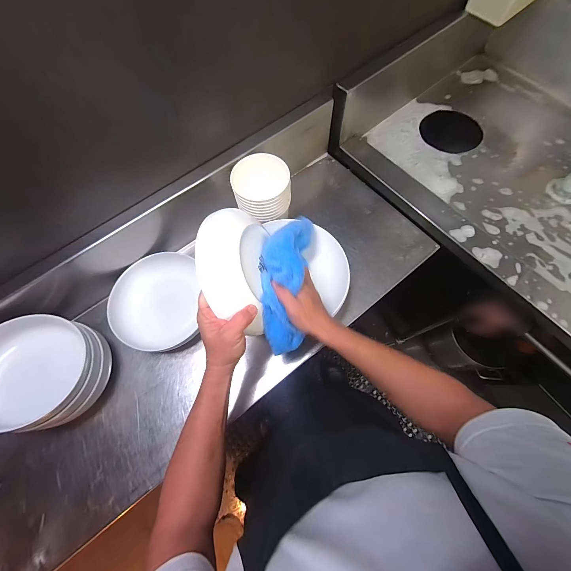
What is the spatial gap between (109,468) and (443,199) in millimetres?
965

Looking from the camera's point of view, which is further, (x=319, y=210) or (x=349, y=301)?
(x=319, y=210)

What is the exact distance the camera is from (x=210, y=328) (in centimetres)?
38.4

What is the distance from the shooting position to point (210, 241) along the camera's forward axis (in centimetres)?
39.3

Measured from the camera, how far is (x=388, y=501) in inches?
9.92

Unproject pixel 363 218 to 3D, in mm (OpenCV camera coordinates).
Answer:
(195, -168, 668)

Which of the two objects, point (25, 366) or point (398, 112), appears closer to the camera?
point (25, 366)

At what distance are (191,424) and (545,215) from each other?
3.025ft

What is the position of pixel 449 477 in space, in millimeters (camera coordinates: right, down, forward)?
(149, 175, 242)

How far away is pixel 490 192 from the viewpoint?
27.92 inches

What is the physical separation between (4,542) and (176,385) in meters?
0.362

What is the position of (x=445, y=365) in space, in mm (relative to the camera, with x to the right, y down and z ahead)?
(774, 388, 1286)

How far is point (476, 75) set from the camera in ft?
2.976

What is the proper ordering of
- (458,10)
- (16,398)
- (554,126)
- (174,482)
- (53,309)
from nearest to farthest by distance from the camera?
(174,482) → (16,398) → (53,309) → (458,10) → (554,126)

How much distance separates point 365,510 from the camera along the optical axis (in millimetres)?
254

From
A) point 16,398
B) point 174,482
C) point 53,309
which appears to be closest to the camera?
point 174,482

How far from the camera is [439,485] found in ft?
0.788

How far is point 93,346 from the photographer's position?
20.00 inches

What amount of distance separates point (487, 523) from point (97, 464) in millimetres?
608

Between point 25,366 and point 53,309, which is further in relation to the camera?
point 53,309

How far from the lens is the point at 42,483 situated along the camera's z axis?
0.488m

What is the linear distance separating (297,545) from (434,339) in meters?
1.214

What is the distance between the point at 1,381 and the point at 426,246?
891 mm
